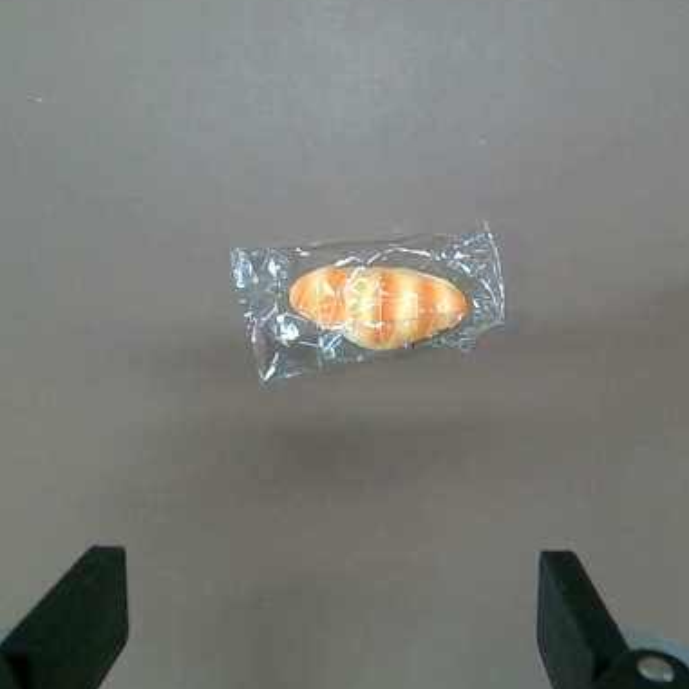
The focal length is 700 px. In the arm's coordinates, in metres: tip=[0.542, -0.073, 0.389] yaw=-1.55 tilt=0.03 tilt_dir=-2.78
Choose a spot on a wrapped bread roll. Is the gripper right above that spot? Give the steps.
Wrapped bread roll: pixel (378, 304)
Spot straight below the gripper: (354, 277)
Offset right in the image: about 0.018 m
Offset up in the image: about -0.018 m
Image right, in the arm's axes = (cos(yaw), sin(yaw)) = (cos(-1.55), sin(-1.55)) = (0.021, -1.000)
Image up, in the arm's axes = (-sin(yaw), cos(yaw)) = (1.000, 0.021)
Move = offset right * image right + offset up * image up = 0.018 * (0.021, -1.000) + (-0.018) * (1.000, 0.021) = (-0.018, -0.018) m
New position = tip + move = (0.542, -0.073) + (-0.018, -0.018) = (0.524, -0.091) m
Length of the move = sqrt((-0.018)^2 + (-0.018)^2) = 0.025 m
Lined up (within 0.02 m)? 0.025 >= 0.02, so no
